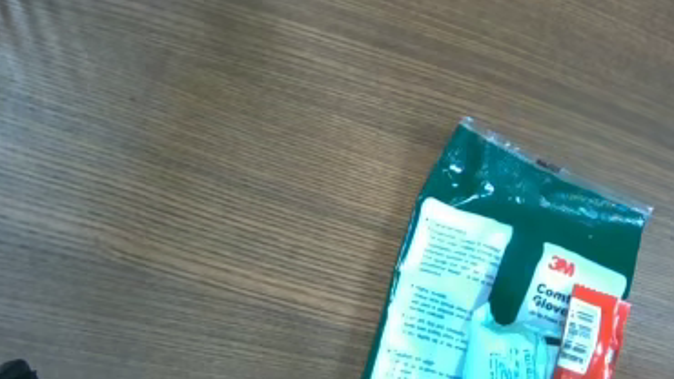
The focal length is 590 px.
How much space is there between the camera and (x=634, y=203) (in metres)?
0.338

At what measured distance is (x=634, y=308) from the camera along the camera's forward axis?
1.097 ft

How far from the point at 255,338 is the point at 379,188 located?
0.315 feet

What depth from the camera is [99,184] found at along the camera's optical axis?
280mm

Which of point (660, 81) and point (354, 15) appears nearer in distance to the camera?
point (354, 15)

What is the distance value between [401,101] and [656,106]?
0.163 meters

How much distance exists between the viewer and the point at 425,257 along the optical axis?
0.977 ft

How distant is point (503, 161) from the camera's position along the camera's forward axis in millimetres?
315

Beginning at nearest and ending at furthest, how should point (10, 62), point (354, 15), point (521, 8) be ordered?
point (10, 62) → point (354, 15) → point (521, 8)

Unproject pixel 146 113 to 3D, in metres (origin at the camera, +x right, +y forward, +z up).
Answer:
(-0.089, 0.286, 0.036)

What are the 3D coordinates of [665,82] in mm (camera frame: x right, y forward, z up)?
(202, 347, 65)

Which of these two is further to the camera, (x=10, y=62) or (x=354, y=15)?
(x=354, y=15)

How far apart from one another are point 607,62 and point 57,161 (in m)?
0.300

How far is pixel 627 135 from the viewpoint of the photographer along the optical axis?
1.112 feet

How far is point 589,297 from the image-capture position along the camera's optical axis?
1.025ft

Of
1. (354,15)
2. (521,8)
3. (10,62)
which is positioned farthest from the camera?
(521,8)

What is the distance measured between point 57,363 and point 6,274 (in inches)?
1.79

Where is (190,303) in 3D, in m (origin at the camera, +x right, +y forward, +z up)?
(-0.068, 0.285, -0.054)

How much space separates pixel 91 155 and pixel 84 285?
0.193 feet

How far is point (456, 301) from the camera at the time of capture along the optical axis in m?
0.297

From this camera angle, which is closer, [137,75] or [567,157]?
[137,75]

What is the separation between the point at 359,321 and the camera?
11.84 inches

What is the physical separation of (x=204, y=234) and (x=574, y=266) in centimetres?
19.5
